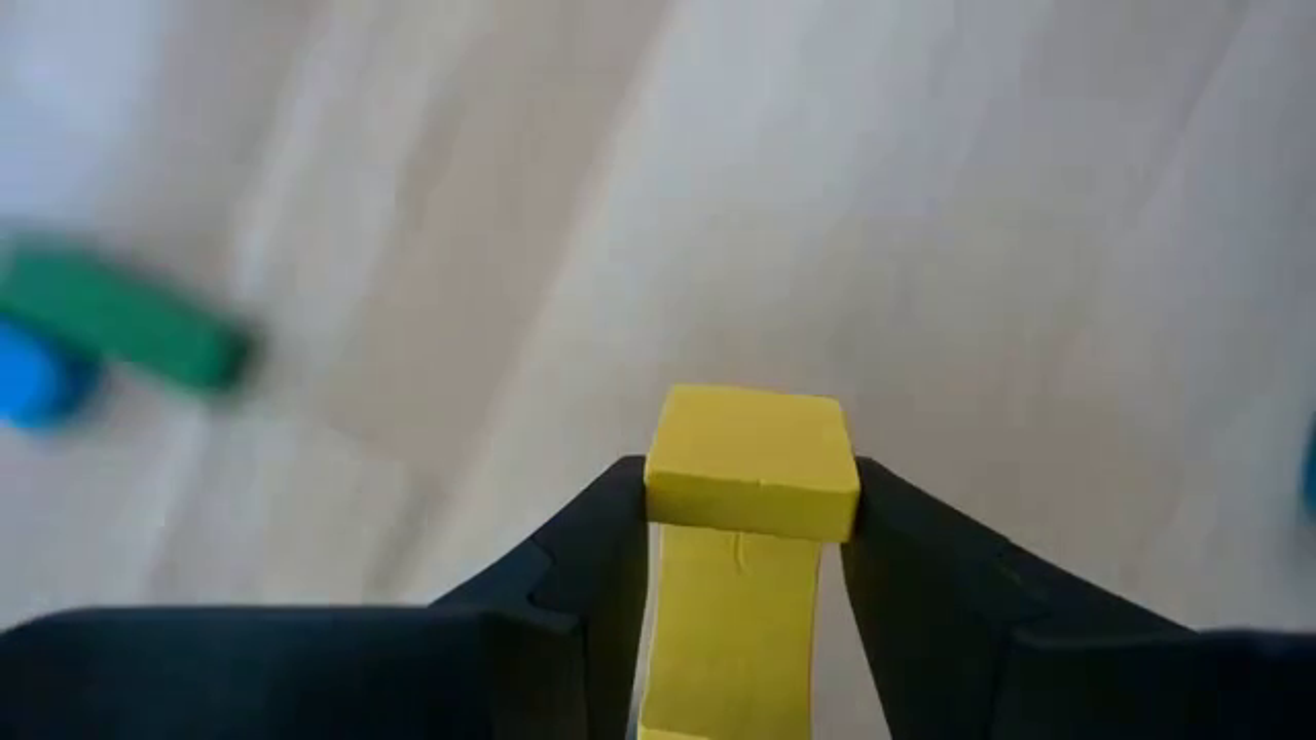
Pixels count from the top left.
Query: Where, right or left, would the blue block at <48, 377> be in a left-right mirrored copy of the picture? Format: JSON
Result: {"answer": "right"}
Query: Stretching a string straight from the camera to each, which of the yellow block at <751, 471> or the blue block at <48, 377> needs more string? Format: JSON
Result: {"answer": "the blue block"}
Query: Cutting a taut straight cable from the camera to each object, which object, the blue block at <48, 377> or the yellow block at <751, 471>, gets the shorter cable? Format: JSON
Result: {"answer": "the yellow block"}
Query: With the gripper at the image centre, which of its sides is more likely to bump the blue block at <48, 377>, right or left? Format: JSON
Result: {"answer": "left"}
